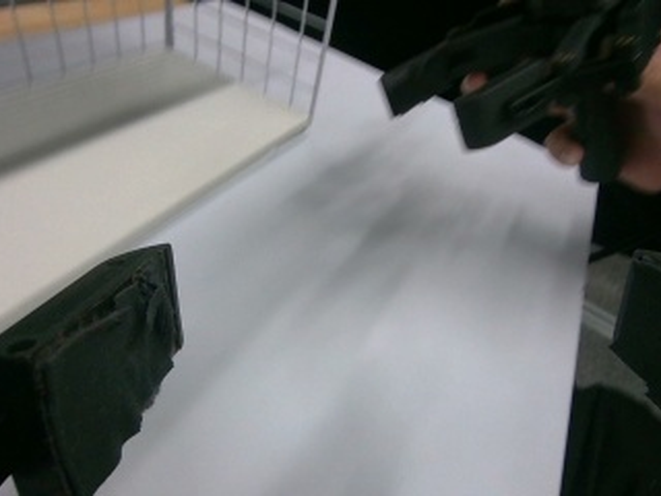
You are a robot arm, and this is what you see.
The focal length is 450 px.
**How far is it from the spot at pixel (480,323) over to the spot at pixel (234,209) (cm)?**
It's about 17.3 centimetres.

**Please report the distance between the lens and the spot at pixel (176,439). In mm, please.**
About 189 millimetres.

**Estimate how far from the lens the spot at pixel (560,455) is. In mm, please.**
The camera is 219 millimetres from the spot at pixel (560,455).

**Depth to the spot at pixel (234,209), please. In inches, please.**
Around 11.7 inches.

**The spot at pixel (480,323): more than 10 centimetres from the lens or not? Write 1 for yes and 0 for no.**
1

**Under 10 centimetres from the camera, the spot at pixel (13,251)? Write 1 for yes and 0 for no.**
0

